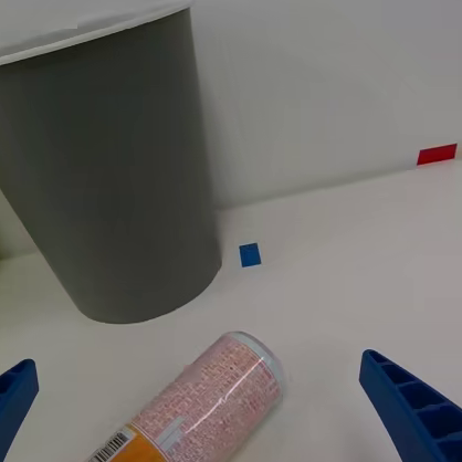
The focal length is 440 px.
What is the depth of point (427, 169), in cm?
49.6
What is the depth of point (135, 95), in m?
0.280
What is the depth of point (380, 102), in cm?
46.9
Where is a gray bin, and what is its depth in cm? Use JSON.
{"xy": [102, 175], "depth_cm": 30.1}
